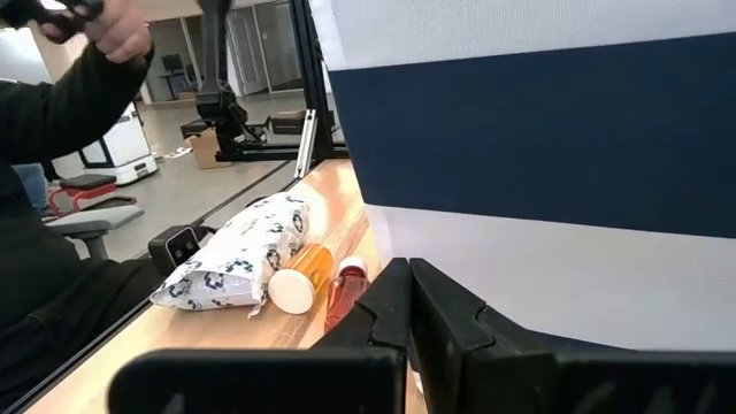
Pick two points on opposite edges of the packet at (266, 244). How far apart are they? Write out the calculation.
Actual span ≈ 17.4 cm
Opposite edges: (195, 310), (309, 206)
Apparent span = √((309 - 195)² + (310 - 206)²) = 154 px
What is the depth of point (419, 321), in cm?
8.7
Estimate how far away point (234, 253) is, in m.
0.37
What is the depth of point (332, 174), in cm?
70.9
